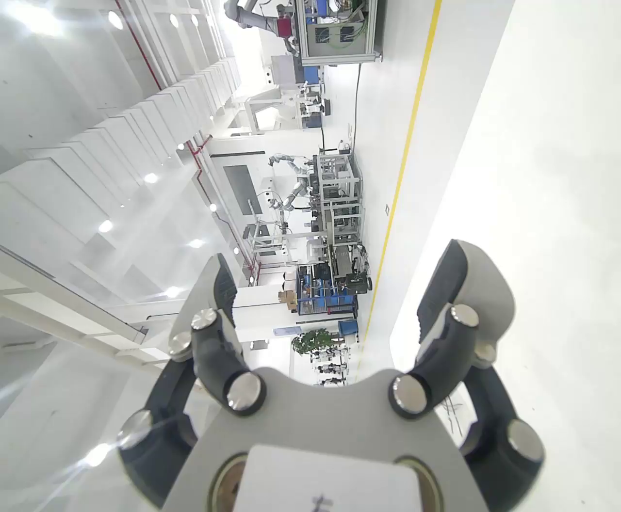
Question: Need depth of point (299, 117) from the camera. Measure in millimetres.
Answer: 5242 mm

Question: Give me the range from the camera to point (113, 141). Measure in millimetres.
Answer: 2824 mm

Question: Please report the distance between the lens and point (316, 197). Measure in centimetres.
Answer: 426.4 cm

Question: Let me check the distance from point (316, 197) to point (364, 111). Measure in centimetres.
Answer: 168.6 cm

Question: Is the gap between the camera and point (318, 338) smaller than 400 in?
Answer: yes

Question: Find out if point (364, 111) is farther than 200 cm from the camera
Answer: yes

